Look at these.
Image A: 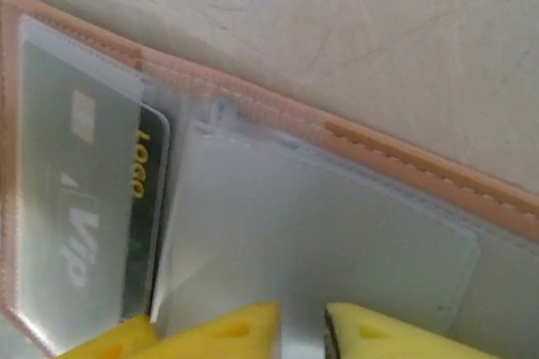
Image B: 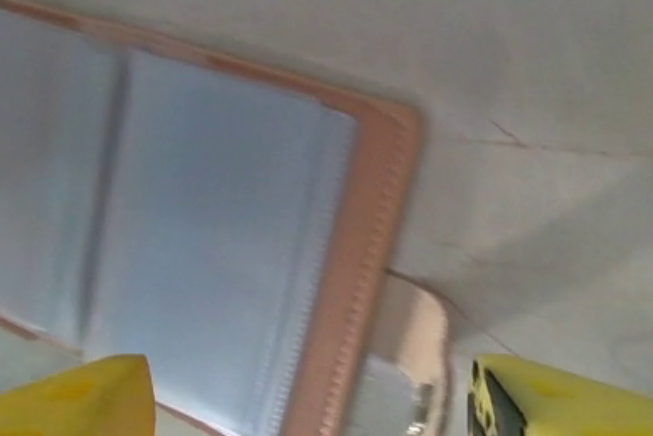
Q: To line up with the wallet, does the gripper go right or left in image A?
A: left
